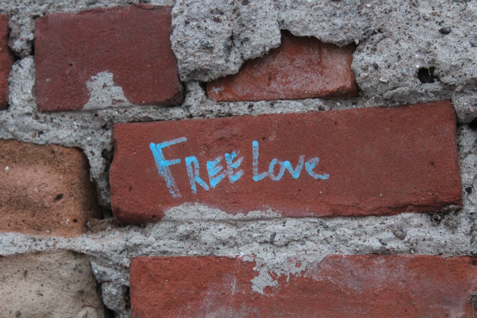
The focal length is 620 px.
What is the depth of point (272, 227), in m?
0.414
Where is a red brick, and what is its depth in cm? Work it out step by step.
Pixel: (338, 141)
Edge pixels: (112, 169), (455, 155)
Span in the image = sqrt((455 - 112)^2 + (169 - 155)^2) = 343 px
Physical span: about 22.5 cm
Distance from the camera = focal length * physical span / span in the image = 620 * 22.5 / 343 = 40.7 cm
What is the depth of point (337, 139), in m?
0.407
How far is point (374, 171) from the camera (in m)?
0.403
